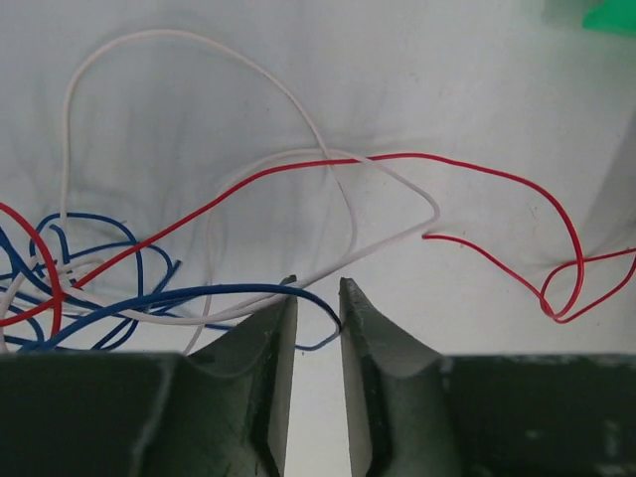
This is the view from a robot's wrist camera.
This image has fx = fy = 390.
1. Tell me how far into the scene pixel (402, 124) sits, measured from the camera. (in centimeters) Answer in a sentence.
From where the picture was taken, pixel (402, 124) is about 16.0cm away.
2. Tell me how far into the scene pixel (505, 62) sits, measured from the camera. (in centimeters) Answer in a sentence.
From where the picture was taken, pixel (505, 62) is about 16.0cm away.
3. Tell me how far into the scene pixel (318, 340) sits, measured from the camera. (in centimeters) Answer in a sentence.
From where the picture was taken, pixel (318, 340) is about 18.5cm away.
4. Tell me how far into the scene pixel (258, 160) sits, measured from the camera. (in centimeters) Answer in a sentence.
From where the picture was taken, pixel (258, 160) is about 15.2cm away.
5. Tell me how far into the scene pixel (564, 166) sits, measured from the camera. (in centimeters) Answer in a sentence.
From where the picture was taken, pixel (564, 166) is about 18.2cm away.
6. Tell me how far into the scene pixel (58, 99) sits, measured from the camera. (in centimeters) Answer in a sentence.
From where the picture was taken, pixel (58, 99) is about 13.1cm away.
